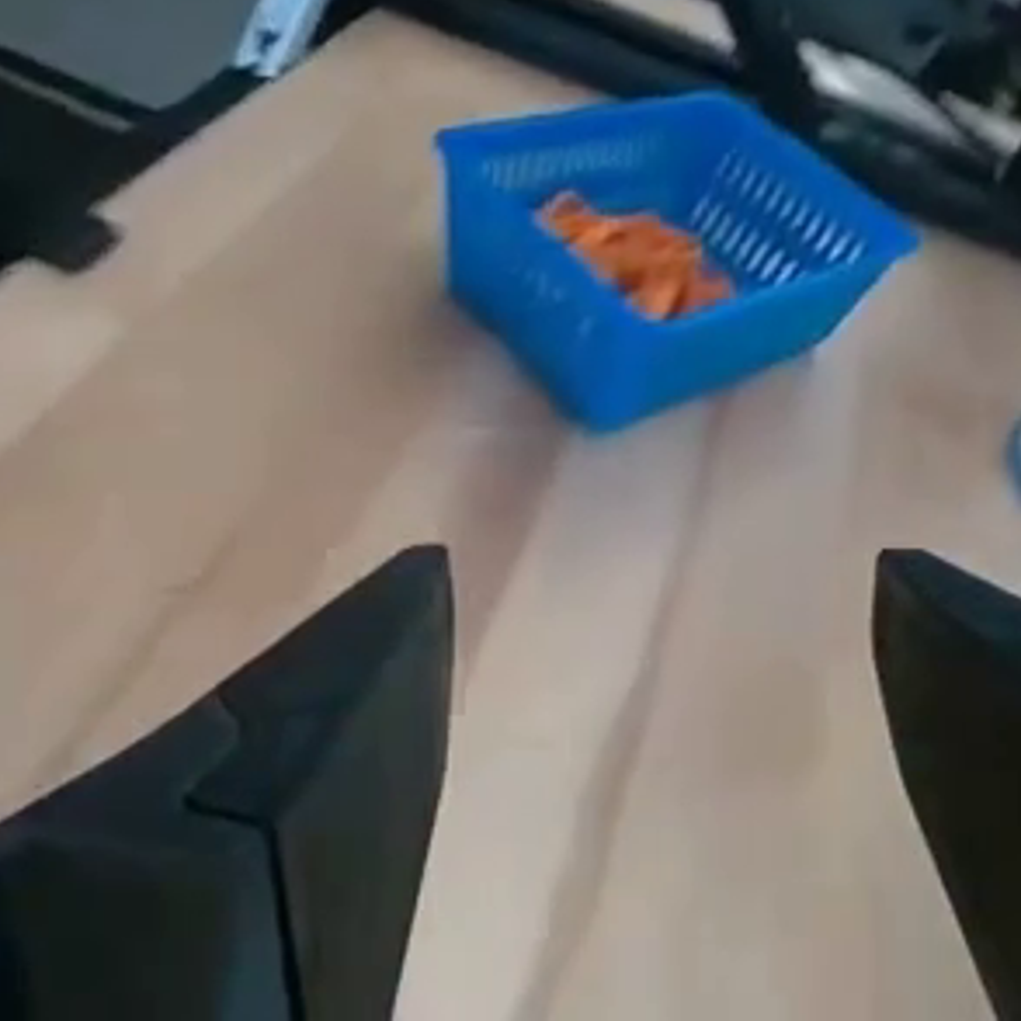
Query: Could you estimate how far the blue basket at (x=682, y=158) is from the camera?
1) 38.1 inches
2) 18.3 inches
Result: 2
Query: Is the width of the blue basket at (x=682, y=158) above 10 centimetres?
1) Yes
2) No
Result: 1
